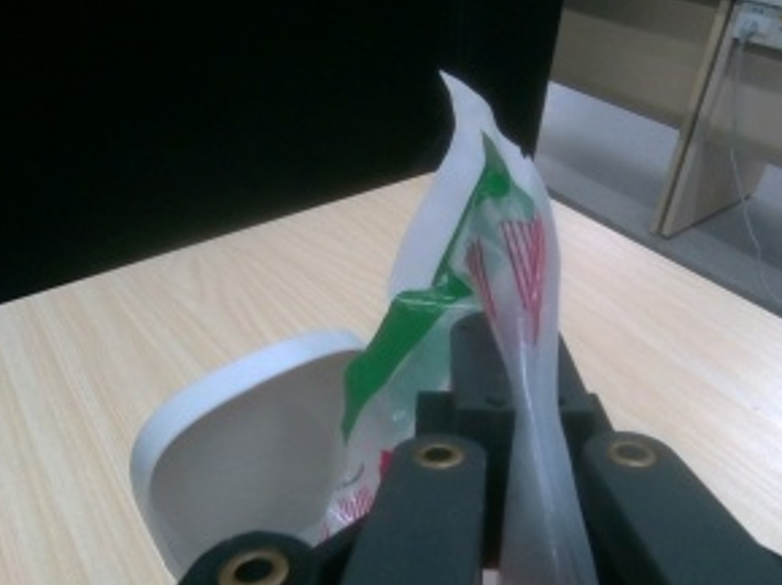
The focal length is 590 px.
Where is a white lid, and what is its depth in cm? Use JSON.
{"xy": [241, 448], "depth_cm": 14.8}
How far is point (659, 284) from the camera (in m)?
0.503
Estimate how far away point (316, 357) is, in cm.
14.8
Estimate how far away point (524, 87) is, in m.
1.269
